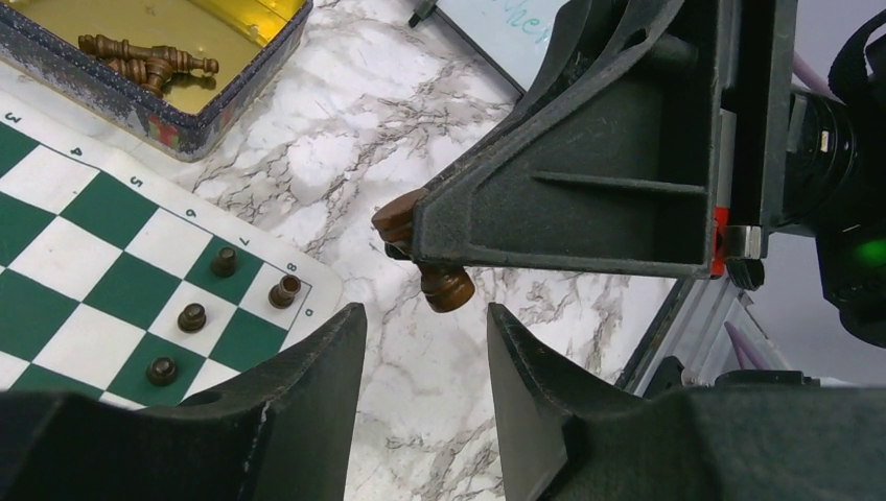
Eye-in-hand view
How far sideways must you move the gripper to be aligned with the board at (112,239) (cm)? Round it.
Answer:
From here, 20 centimeters left.
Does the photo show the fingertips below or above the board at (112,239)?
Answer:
In the photo, the fingertips are below the board at (112,239).
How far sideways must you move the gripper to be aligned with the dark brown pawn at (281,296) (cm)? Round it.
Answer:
From here, 10 centimeters left.
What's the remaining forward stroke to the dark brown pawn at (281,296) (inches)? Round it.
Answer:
Around 4 inches forward.
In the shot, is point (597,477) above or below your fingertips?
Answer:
Point (597,477) appears below the fingertips in the shot.
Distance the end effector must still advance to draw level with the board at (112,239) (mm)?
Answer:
Still 104 millimeters.
